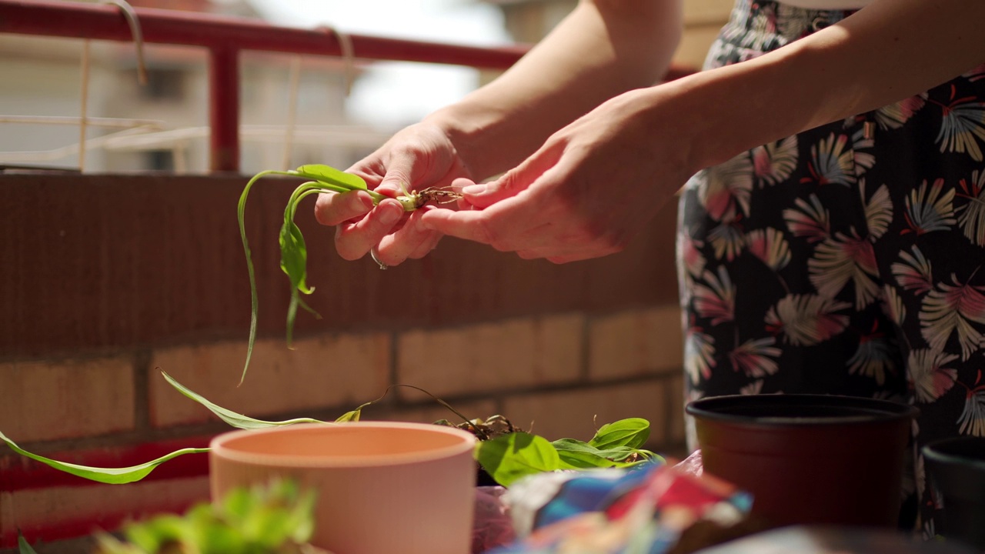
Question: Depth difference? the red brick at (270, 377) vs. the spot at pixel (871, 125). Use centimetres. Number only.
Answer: 48.7

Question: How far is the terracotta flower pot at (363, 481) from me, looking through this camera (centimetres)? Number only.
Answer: 72.2

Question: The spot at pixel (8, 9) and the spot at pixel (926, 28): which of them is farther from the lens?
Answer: spot at pixel (8, 9)

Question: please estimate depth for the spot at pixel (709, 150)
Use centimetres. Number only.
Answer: 91.9

